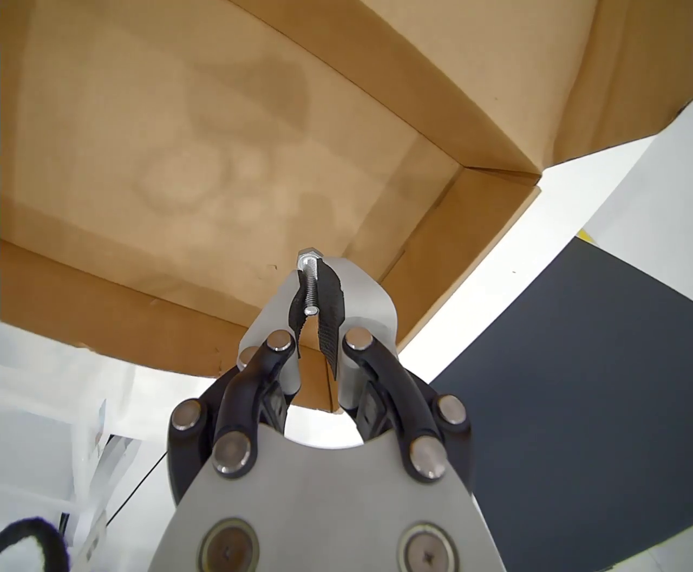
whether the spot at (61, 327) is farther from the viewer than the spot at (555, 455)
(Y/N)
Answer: N
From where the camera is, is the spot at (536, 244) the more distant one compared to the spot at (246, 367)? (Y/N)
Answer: Y
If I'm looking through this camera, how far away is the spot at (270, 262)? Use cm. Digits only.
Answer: 20.3
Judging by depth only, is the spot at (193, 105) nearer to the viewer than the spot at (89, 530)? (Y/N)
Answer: Y
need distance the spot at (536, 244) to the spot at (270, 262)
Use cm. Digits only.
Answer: 23.4
